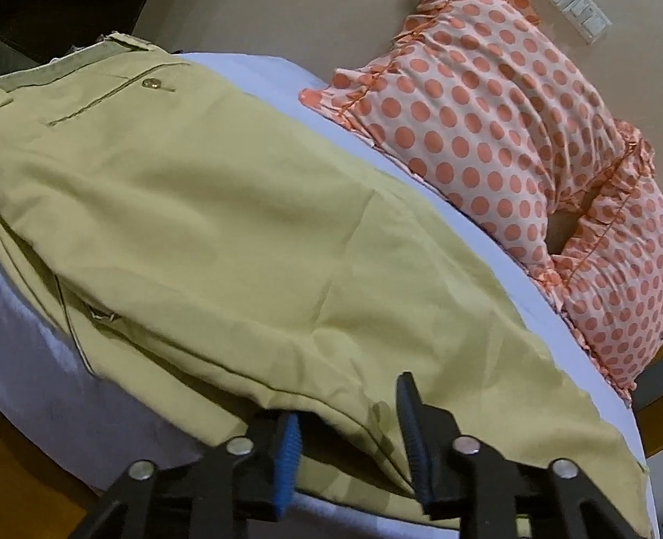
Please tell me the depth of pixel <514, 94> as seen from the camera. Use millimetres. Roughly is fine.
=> 411
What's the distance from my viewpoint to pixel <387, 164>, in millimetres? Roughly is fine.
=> 392
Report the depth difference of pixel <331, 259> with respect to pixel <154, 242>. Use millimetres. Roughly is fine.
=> 58
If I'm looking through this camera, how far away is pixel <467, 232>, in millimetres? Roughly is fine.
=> 406
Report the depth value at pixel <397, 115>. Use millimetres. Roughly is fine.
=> 400
